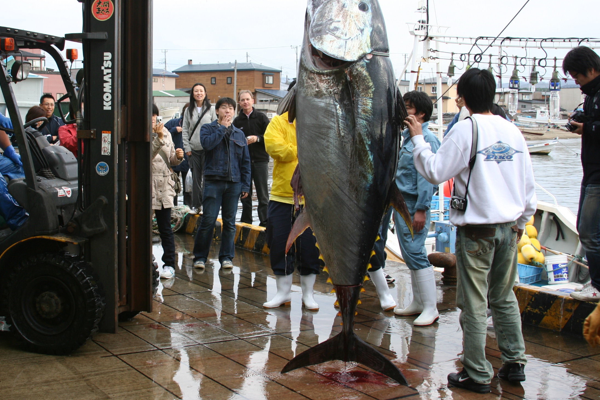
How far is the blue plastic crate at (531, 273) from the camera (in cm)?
606.2
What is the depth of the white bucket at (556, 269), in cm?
606.2
